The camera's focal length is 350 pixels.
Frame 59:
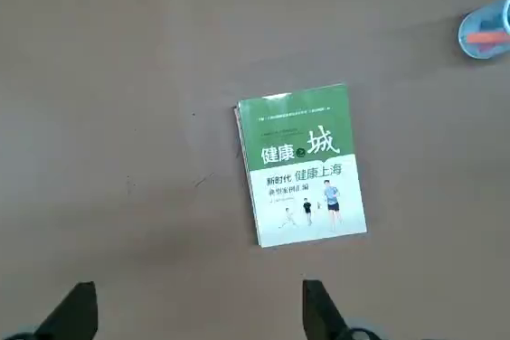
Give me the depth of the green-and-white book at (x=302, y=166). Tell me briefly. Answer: It's 56.0 cm away.
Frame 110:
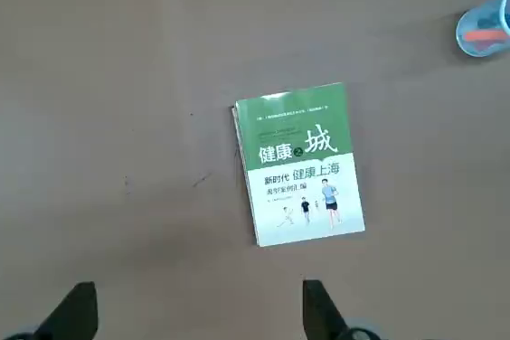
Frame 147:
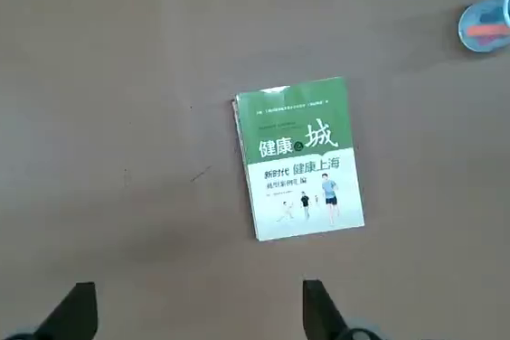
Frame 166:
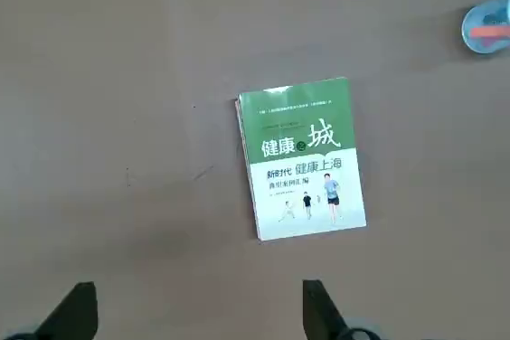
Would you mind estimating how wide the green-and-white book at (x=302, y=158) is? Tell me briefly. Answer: I'd estimate 17.9 cm.
